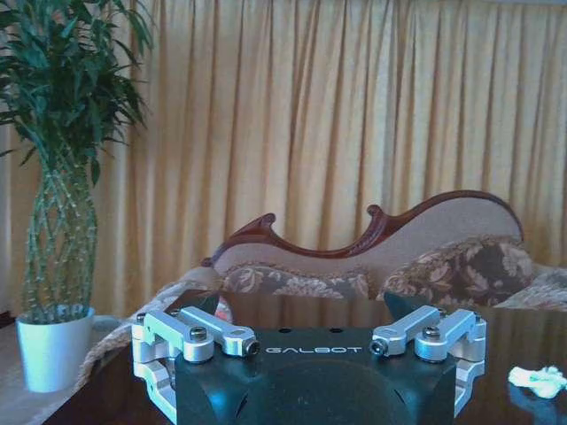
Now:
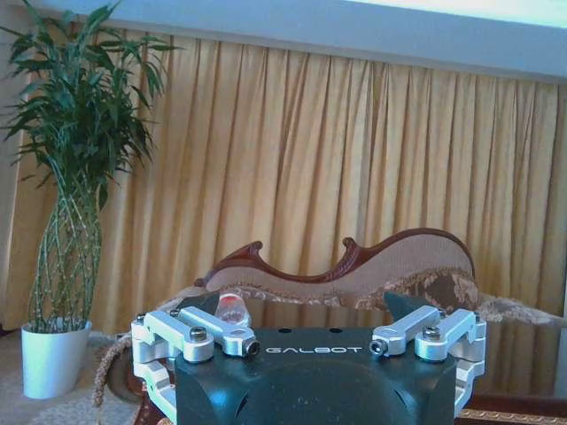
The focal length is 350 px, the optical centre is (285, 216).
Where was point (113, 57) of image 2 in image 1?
[94, 8]
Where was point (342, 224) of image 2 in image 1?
[365, 190]
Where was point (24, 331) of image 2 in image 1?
[20, 323]
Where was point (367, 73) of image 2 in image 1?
[390, 11]
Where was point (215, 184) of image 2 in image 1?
[221, 152]
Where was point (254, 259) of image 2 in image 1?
[267, 234]
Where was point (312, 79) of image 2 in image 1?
[325, 23]
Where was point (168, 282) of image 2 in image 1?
[178, 261]
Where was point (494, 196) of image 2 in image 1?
[543, 149]
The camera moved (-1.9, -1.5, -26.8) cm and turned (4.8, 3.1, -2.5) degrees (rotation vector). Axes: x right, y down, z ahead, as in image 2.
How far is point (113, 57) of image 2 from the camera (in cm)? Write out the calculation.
Same point in image 1: (94, 8)
Lens distortion: small
Corrected for the turn = (94, 8) rotated by (-4.8, -3.1, 2.5) degrees = (87, 32)
Disparity in x = 87 - 113 = -26 px
Pixels from centre = 87 - 285 = -198 px
Depth = (focal length × move right - pixels from centre × move ahead) / disparity = (350 × (-1.9) - (-198) × (-26.8)) / (-26) = (-665 - 5306.4) / (-26) = -5971.4 / (-26) = 229.7 cm
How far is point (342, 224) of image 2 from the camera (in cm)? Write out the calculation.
Same point in image 1: (365, 190)
Lens distortion: small
Corrected for the turn = (365, 190) rotated by (-4.8, -3.1, 2.5) degrees = (346, 223)
Disparity in x = 346 - 342 = 4 px, too small to triangulate
Depth by eye ≈ 266.5 cm
